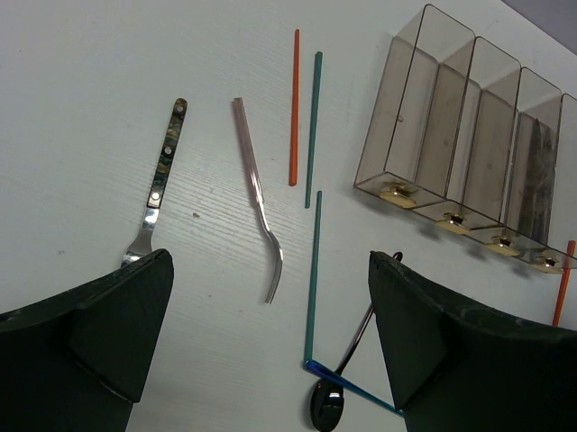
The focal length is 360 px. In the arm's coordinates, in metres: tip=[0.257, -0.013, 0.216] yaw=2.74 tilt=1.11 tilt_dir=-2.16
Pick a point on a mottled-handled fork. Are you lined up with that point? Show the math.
Mottled-handled fork: pixel (141, 247)
Where the gripper would land if lowered vertically: (199, 274)
Error right in the picture ~ -0.054 m
Error up in the picture ~ 0.024 m
Picture right, in the arm's axes = (cos(yaw), sin(yaw)) = (cos(2.74), sin(2.74)) = (-0.920, 0.391)
Picture up, in the arm's axes = (-sin(yaw), cos(yaw)) = (-0.391, -0.920)
Move = error right * picture right + error up * picture up = -0.054 * (-0.920, 0.391) + 0.024 * (-0.391, -0.920) = (0.040, -0.043) m
Target = tip + move = (0.257, -0.013) + (0.040, -0.043) = (0.297, -0.056) m
Distance to move = sqrt(0.040**2 + (-0.043)**2) = 0.059 m
Lined up (within 0.02 m)? 0.059 >= 0.02, so no
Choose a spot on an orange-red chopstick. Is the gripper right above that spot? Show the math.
Orange-red chopstick: pixel (293, 175)
Where the gripper would land if lowered vertically: (199, 274)
Error right in the picture ~ 0.094 m
Error up in the picture ~ 0.108 m
Picture right, in the arm's axes = (cos(yaw), sin(yaw)) = (cos(2.74), sin(2.74)) = (-0.920, 0.391)
Picture up, in the arm's axes = (-sin(yaw), cos(yaw)) = (-0.391, -0.920)
Move = error right * picture right + error up * picture up = 0.094 * (-0.920, 0.391) + 0.108 * (-0.391, -0.920) = (-0.129, -0.063) m
Target = tip + move = (0.257, -0.013) + (-0.129, -0.063) = (0.128, -0.076) m
Distance to move = sqrt((-0.129)**2 + (-0.063)**2) = 0.144 m
Lined up (within 0.02 m)? 0.144 >= 0.02, so no
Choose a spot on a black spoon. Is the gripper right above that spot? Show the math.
Black spoon: pixel (327, 400)
Where the gripper would land if lowered vertically: (199, 274)
Error right in the picture ~ 0.129 m
Error up in the picture ~ -0.121 m
Picture right, in the arm's axes = (cos(yaw), sin(yaw)) = (cos(2.74), sin(2.74)) = (-0.920, 0.391)
Picture up, in the arm's axes = (-sin(yaw), cos(yaw)) = (-0.391, -0.920)
Move = error right * picture right + error up * picture up = 0.129 * (-0.920, 0.391) + (-0.121) * (-0.391, -0.920) = (-0.071, 0.162) m
Target = tip + move = (0.257, -0.013) + (-0.071, 0.162) = (0.186, 0.149) m
Distance to move = sqrt((-0.071)**2 + 0.162**2) = 0.177 m
Lined up (within 0.02 m)? 0.177 >= 0.02, so no
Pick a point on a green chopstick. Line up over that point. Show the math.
Green chopstick: pixel (319, 54)
Where the gripper would land if lowered vertically: (199, 274)
Error right in the picture ~ 0.124 m
Error up in the picture ~ 0.259 m
Picture right, in the arm's axes = (cos(yaw), sin(yaw)) = (cos(2.74), sin(2.74)) = (-0.920, 0.391)
Picture up, in the arm's axes = (-sin(yaw), cos(yaw)) = (-0.391, -0.920)
Move = error right * picture right + error up * picture up = 0.124 * (-0.920, 0.391) + 0.259 * (-0.391, -0.920) = (-0.215, -0.190) m
Target = tip + move = (0.257, -0.013) + (-0.215, -0.190) = (0.042, -0.203) m
Distance to move = sqrt((-0.215)**2 + (-0.190)**2) = 0.287 m
Lined up to begin with (within 0.02 m)? 0.287 >= 0.02, so no
